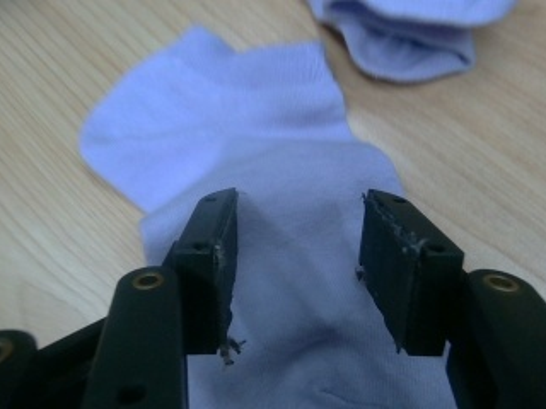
### What depth does the camera see the spot at <113, 72> at? I need it in cm. Spell it out.
Sixteen centimetres.

### How far back from the lens is the flat sock at <278, 171>? I need it in cm. Spell it out.
Twelve centimetres.

### I'd like the distance from the camera to the spot at <183, 46>. I need it in cm. Spell it out.
Fifteen centimetres.

### The spot at <63, 40>: more than 11 centimetres from the lens or not? Reply YES or NO.
YES.

### The spot at <219, 128> — depth? I need it in cm. Spell it out.
Thirteen centimetres.

